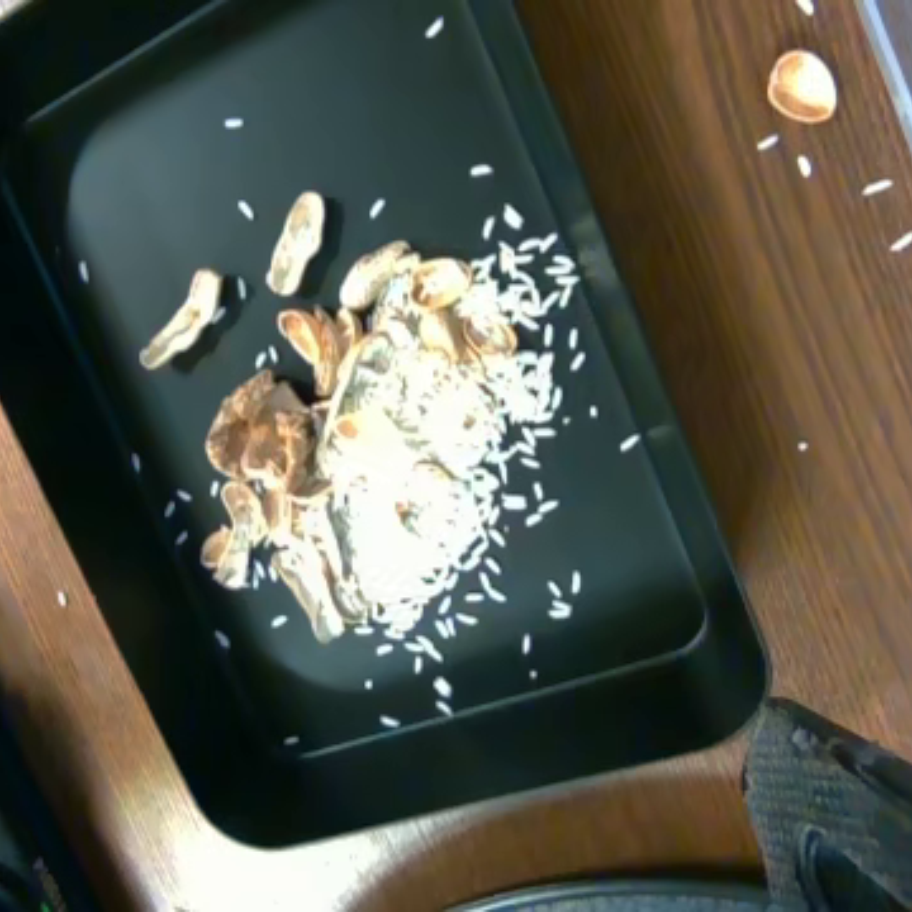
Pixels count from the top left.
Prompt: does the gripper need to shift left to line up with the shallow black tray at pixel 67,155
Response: yes

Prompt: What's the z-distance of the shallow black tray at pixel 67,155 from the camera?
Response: 278 millimetres

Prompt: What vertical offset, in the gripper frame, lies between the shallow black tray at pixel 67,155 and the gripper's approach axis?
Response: 42 millimetres up

